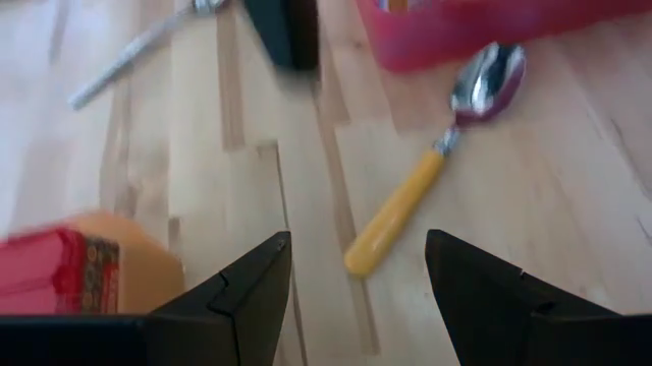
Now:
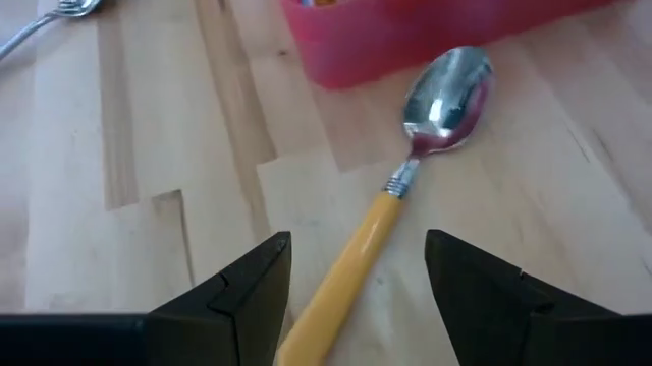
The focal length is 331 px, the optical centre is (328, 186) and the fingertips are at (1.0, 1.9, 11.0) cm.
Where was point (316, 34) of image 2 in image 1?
[389, 30]
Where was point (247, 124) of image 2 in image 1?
[328, 96]
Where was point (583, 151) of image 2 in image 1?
[598, 132]
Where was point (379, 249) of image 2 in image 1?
[425, 191]
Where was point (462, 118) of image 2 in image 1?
[496, 99]
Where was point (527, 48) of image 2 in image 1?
[562, 46]
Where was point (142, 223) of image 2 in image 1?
[248, 163]
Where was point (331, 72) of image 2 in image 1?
[397, 60]
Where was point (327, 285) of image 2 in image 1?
[384, 212]
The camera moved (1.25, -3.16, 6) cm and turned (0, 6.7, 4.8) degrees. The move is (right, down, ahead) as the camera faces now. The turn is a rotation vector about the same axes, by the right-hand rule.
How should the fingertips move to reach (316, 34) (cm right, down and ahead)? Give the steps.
Match in image 1: (389, 30)
Lens distortion: small
Without the rotation = (389, 30) rotated by (0, -6.7, -4.8) degrees = (337, 29)
Disparity in x = 337 − 316 = 21 px
Pixels from centre = 337 − 328 = 9 px
Depth = (focal length × move right − pixels from centre × move ahead) ÷ disparity = (331 × 1.25 − 9 × 6) ÷ 21 = (413.75 − 54) ÷ 21 = 359.75 ÷ 21 = 17.1 cm
Right of the camera = (x − centre x) × depth ÷ focal length = (316 − 328) × 17.1 ÷ 331 = -0.6 cm
Down from the camera = (y − centre y) × depth ÷ focal length = (34 − 186) × 17.1 ÷ 331 = -7.9 cm
From the fingertips = (right, down, depth) − fingertips = (-0.6, -7.9, 17.1) − (1.0, 1.9, 11.0) = (-1.6, -9.8, 6.1) cm
Would the fingertips close on that exact spot? no
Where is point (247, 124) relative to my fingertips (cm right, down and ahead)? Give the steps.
Match in image 1: (328, 96)
Lens distortion: small
Without the rotation = (328, 96) rotated by (0, -6.7, -4.8) degrees = (282, 97)
Disparity in x = 282 − 247 = 35 px
Pixels from centre = 282 − 328 = -46 px
Depth = (focal length × move right − pixels from centre × move ahead) ÷ disparity = (331 × 1.25 − (-46) × 6) ÷ 35 = (413.75 − (-276)) ÷ 35 = 689.75 ÷ 35 = 19.7 cm
Right of the camera = (x − centre x) × depth ÷ focal length = (247 − 328) × 19.7 ÷ 331 = -4.8 cm
Down from the camera = (y − centre y) × depth ÷ focal length = (124 − 186) × 19.7 ÷ 331 = -3.7 cm
From the fingertips = (right, down, depth) − fingertips = (-4.8, -3.7, 19.7) − (1.0, 1.9, 11.0) = (-5.8, -5.6, 8.7) cm
Would the fingertips close on that exact spot? no
